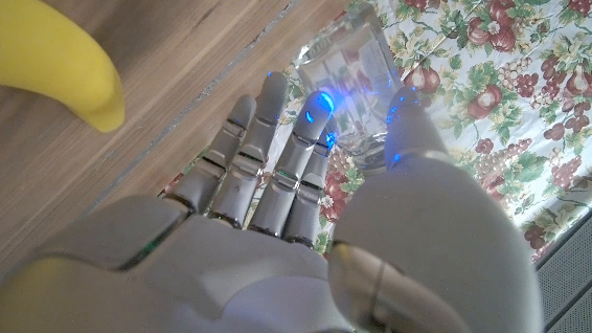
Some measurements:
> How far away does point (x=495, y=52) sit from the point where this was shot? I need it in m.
0.615m
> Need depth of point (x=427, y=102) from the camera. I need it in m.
0.610m
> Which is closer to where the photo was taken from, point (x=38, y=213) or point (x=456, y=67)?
point (x=38, y=213)
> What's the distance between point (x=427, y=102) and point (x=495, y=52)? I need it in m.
0.208m
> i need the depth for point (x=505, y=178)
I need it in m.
0.633m
